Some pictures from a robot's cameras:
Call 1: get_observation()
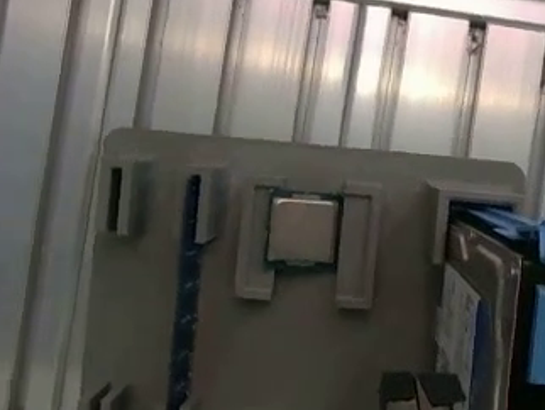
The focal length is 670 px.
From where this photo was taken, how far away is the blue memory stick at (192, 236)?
about 31.9 centimetres
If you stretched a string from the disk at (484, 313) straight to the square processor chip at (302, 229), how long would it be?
about 12.6 centimetres
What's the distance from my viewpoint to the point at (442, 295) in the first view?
about 29.3 centimetres
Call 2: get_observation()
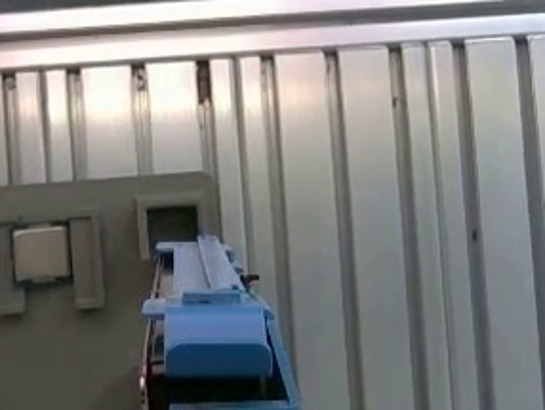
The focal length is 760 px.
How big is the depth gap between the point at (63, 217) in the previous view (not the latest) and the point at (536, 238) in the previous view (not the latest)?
about 17.4 centimetres
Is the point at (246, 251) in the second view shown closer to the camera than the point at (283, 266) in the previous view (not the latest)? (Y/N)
N
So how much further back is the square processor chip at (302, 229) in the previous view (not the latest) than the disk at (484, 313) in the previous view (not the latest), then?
about 11.2 centimetres
